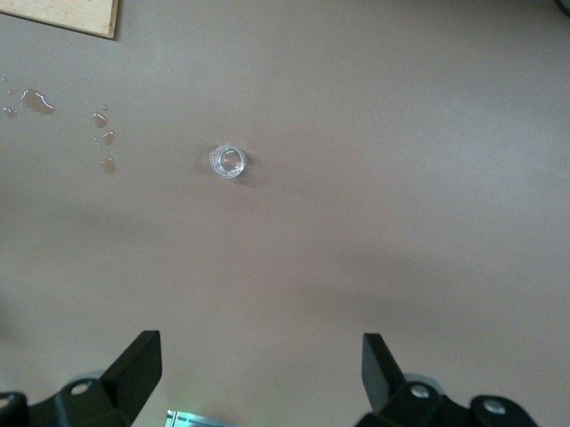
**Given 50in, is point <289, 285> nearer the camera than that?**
yep

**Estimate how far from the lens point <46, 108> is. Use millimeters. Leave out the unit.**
547

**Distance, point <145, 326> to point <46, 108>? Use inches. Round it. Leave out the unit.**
16

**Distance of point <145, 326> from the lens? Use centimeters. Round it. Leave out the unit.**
63

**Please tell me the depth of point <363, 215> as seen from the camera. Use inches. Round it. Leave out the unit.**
23

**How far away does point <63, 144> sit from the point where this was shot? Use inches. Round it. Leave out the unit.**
22

